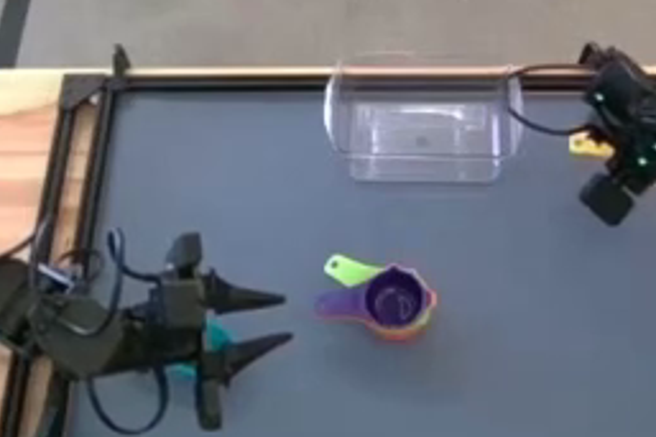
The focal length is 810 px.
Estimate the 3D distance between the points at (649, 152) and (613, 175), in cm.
8.3
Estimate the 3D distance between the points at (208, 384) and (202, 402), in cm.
1.6
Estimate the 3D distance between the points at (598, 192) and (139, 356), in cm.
55.5
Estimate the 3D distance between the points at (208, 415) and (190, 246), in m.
0.163
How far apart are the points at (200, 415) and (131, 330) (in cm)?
10.0
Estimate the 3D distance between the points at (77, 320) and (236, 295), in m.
0.164
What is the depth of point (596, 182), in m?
0.976
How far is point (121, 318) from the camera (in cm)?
74.4
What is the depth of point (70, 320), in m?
0.660
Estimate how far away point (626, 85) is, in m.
0.885
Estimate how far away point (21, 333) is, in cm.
71.8
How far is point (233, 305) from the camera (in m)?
0.794
